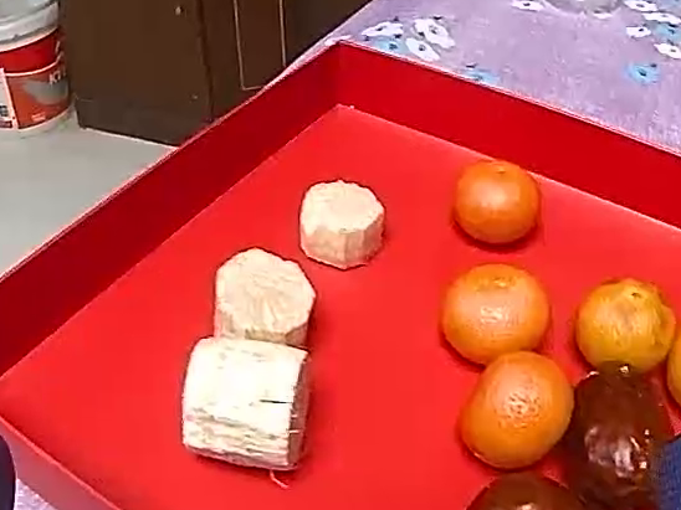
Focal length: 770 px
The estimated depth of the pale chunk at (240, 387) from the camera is 0.195m.
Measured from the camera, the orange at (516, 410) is 0.196m away.
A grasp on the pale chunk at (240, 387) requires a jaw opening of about 0.033m.
